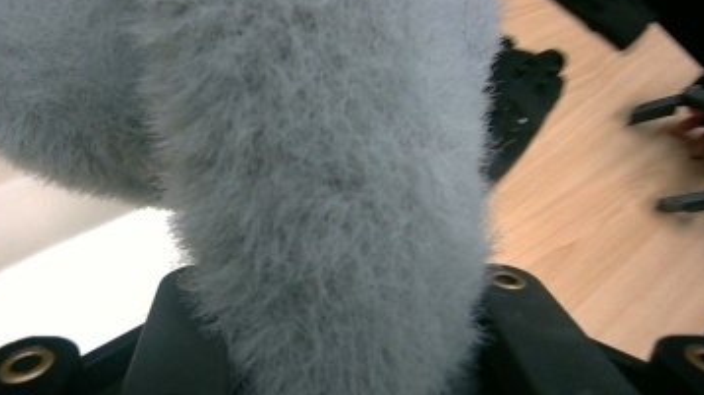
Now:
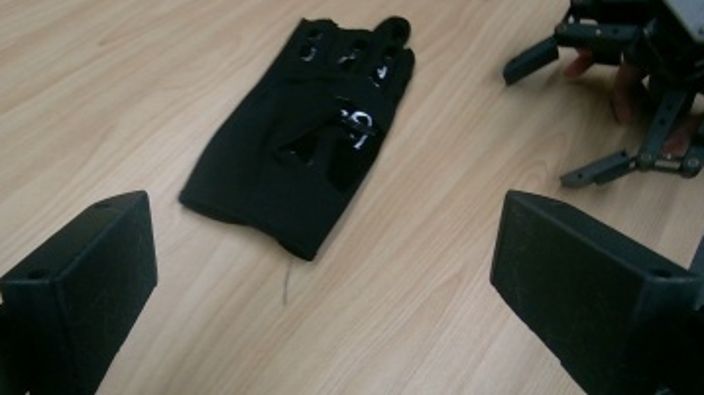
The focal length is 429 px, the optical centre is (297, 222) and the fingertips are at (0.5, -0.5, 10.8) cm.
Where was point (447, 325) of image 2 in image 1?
[559, 274]
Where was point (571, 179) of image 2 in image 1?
[667, 202]
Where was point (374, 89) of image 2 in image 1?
[534, 97]
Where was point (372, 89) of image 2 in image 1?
[532, 97]
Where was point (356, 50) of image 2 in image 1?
[525, 66]
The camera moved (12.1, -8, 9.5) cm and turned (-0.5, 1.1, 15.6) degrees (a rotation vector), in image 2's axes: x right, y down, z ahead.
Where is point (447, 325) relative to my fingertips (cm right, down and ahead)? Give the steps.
Match in image 1: (559, 274)
Lens distortion: small
With the camera's turn undone = (559, 274) rotated by (0.5, -1.1, -15.6) degrees = (552, 199)
Disparity in y = 199 - 325 = -126 px
Pixels from centre = 199 - 222 = -23 px
Depth = (focal length × move down - pixels from centre × move ahead) / disparity = (429 × (-8) - (-23) × 9.5) / (-126) = (-3432 - (-218.5)) / (-126) = -3213.5 / (-126) = 25.5 cm
Right of the camera = (x - centre x) × depth / focal length = (447 - 297) × 25.5 / 429 = 8.9 cm
Down from the camera = (y - centre y) × depth / focal length = (325 - 222) × 25.5 / 429 = 6.1 cm
From the fingertips = (right, down, depth) - fingertips = (8.9, 6.1, 25.5) - (0.5, -0.5, 10.8) = (8.4, 6.6, 14.7) cm
Between the fingers? no
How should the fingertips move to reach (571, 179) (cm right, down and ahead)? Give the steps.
Match in image 1: (667, 202)
Lens distortion: small
With the camera's turn undone = (667, 202) rotated by (0.5, -1.1, -15.6) degrees = (634, 102)
Disparity in y = 102 - 179 = -77 px
Pixels from centre = 102 - 222 = -120 px
Depth = (focal length × move down - pixels from centre × move ahead) / disparity = (429 × (-8) - (-120) × 9.5) / (-77) = (-3432 - (-1140)) / (-77) = -2292 / (-77) = 29.8 cm
Right of the camera ≈ 19.3 cm
Down from the camera ≈ -3.0 cm
From the fingertips = (right, down, depth) - fingertips = (19.3, -3.0, 29.8) - (0.5, -0.5, 10.8) = (18.8, -2.5, 19.0) cm
Between the fingers? no
